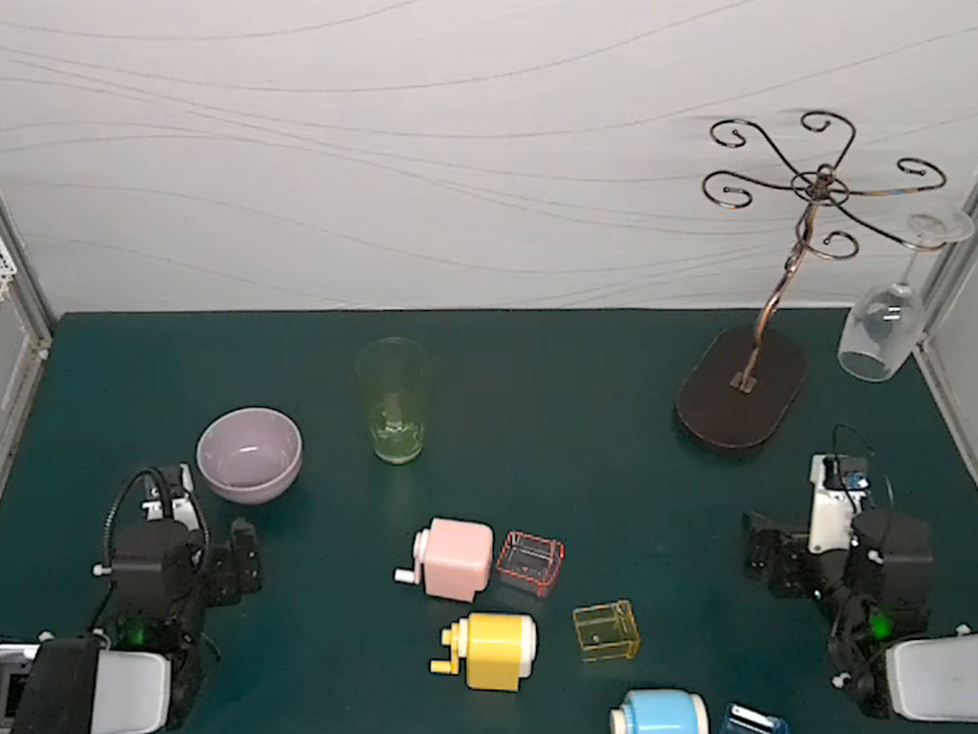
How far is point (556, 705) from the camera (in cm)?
93.2
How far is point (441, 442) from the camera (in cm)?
110.8
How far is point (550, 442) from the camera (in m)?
1.111
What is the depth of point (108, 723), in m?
0.597
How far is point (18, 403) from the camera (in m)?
1.208
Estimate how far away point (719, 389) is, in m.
1.157
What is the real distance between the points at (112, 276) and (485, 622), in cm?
70.1
